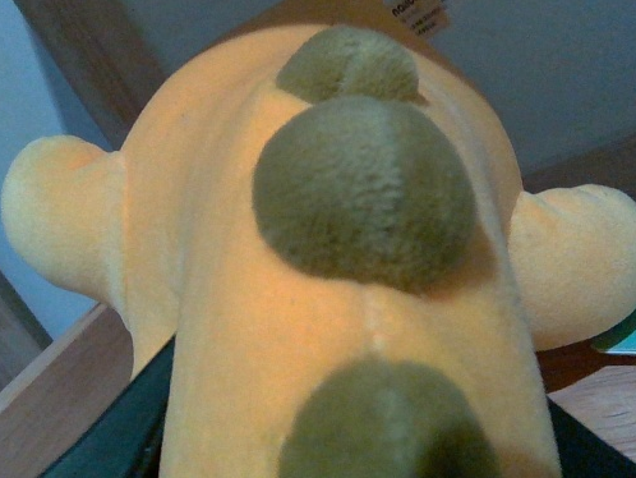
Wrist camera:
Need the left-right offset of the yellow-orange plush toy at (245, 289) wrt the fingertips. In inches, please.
0.4 inches left
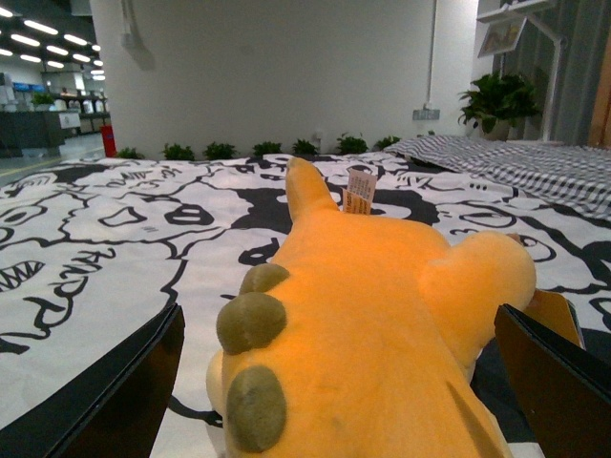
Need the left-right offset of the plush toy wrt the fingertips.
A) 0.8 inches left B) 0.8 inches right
B) 0.8 inches right
